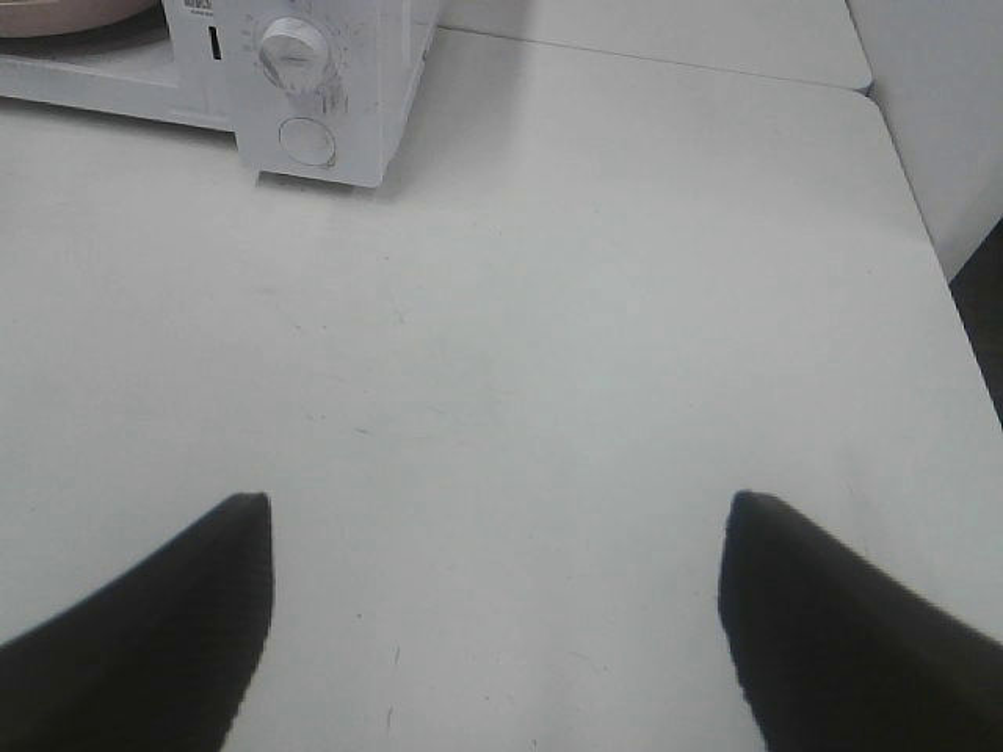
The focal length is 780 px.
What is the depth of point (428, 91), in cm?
62.3
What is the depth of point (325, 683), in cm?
33.7
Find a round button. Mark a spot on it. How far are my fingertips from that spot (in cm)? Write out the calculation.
Where the fingertips would meet: pixel (502, 549), depth ≈ 12.0 cm
Round button: pixel (307, 141), depth ≈ 49.3 cm
Ahead = object depth - fingertip depth = 49.3 - 12.0 = 37.3 cm
Right of the fingertips ≈ -12.1 cm
Down from the fingertips ≈ -16.0 cm
Distance = √(ahead² + right² + down²) = √(37.3² + (-12.1)² + (-16.0)²) = 42.4 cm
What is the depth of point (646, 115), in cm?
63.3
